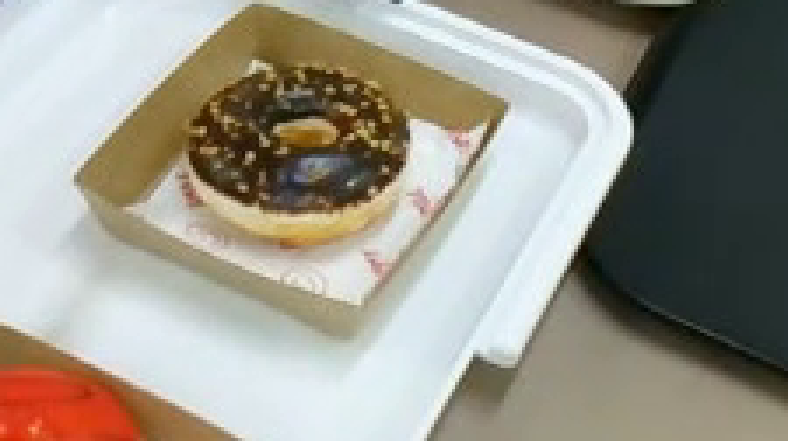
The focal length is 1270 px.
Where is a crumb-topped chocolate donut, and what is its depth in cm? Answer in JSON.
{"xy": [302, 141], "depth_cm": 52.8}
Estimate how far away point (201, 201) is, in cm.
52.6
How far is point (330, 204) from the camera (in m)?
0.509
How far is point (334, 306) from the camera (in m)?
0.472
